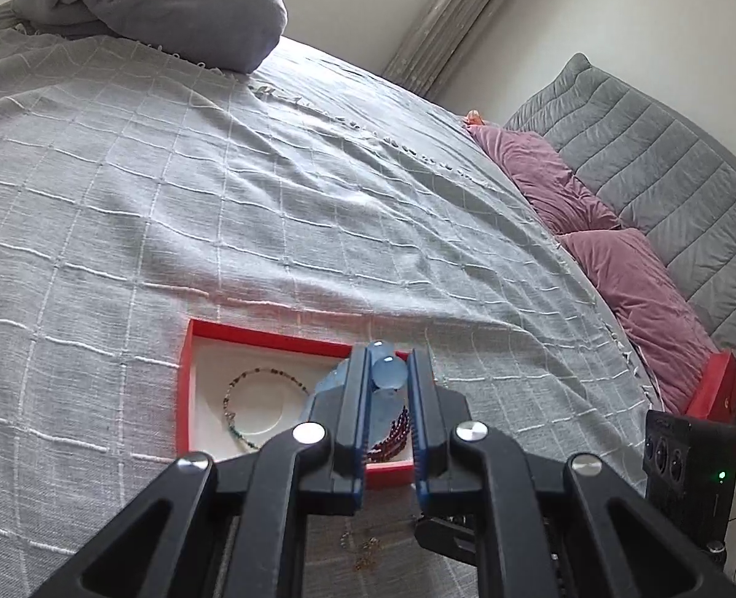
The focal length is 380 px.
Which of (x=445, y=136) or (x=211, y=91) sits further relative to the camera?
(x=445, y=136)

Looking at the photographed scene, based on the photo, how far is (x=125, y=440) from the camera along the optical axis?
18.7cm

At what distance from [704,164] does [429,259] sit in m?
1.218

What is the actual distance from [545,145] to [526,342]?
125.0 cm

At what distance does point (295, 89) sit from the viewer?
732mm

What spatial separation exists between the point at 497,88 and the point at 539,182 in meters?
1.173

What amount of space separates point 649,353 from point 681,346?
91 millimetres

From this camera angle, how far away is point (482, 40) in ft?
6.672

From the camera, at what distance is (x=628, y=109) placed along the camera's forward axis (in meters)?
1.139

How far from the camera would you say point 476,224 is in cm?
73.2

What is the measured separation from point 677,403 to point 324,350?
31.99 inches

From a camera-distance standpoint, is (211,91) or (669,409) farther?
(669,409)

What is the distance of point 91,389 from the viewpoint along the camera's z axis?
0.628ft

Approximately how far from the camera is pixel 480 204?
77.5 cm

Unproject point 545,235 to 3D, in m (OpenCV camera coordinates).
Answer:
(0.461, -0.161, 0.898)

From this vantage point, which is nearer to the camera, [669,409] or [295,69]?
[669,409]

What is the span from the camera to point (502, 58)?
1.902m

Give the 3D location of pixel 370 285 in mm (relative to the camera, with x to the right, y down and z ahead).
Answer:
(3, -15, 412)

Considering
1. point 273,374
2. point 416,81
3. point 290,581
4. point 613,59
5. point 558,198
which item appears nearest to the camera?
point 290,581

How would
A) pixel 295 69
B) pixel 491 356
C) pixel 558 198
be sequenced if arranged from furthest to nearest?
1. pixel 558 198
2. pixel 295 69
3. pixel 491 356

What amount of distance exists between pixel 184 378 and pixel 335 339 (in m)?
0.159

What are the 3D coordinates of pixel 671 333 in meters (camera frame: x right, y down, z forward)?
(0.730, 0.103, 0.698)

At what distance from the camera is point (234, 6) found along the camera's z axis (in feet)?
1.710
